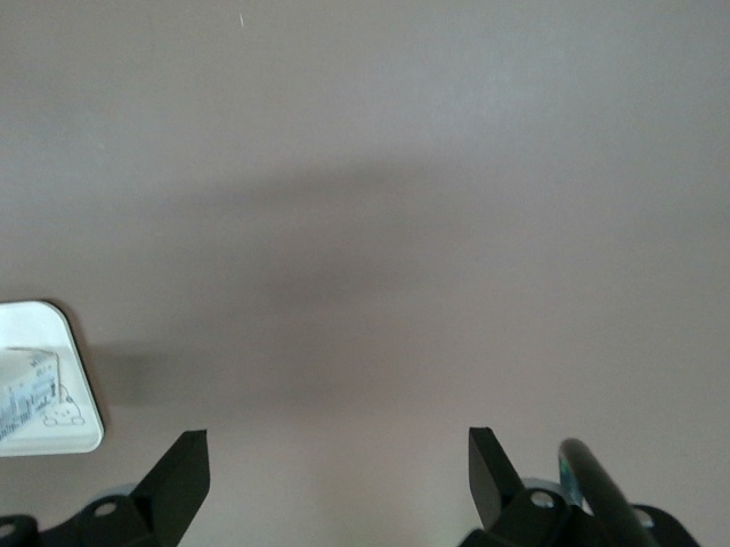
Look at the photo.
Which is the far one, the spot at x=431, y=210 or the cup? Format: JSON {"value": null}
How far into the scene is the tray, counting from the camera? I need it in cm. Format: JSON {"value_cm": 57.9}
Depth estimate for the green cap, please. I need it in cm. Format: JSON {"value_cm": null}
